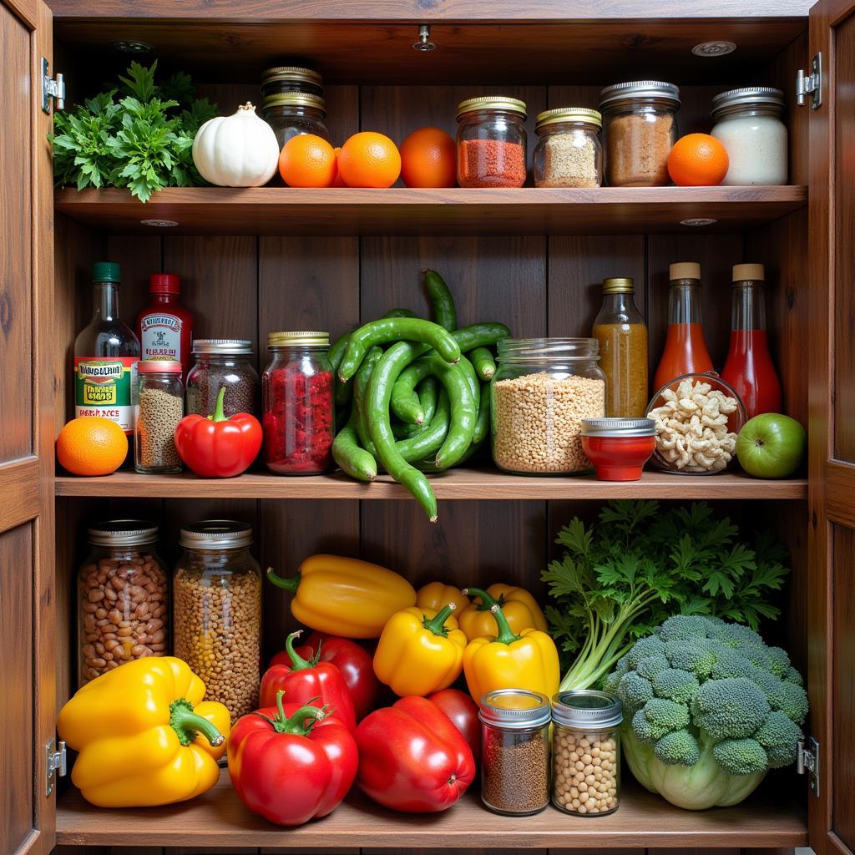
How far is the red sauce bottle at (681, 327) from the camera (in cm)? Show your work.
Opposite edges: (673, 263), (656, 393)
True size ≈ 21.6 cm
Apparent size = √((673 − 656)² + (393 − 263)²) = 131 px
Focal length ≈ 870 px
Distance from the camera = focal length × true size ÷ apparent size = 870 × 21.6 ÷ 131 = 143.5 cm
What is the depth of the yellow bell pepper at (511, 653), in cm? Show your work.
Opposite edges: (495, 603), (495, 691)
True size ≈ 13.1 cm
Apparent size = 691 − 603 = 88 px
Distance from the camera = focal length × true size ÷ apparent size = 870 × 13.1 ÷ 88 = 129.5 cm
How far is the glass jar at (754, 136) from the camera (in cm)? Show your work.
Opposite edges: (749, 87), (749, 185)
True size ≈ 14.5 cm
Apparent size = 185 − 87 = 98 px
Distance from the camera = focal length × true size ÷ apparent size = 870 × 14.5 ÷ 98 = 128.7 cm
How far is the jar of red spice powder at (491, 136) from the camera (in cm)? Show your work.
Opposite edges: (491, 95), (491, 188)
True size ≈ 13.4 cm
Apparent size = 188 − 95 = 93 px
Distance from the camera = focal length × true size ÷ apparent size = 870 × 13.4 ÷ 93 = 125.4 cm
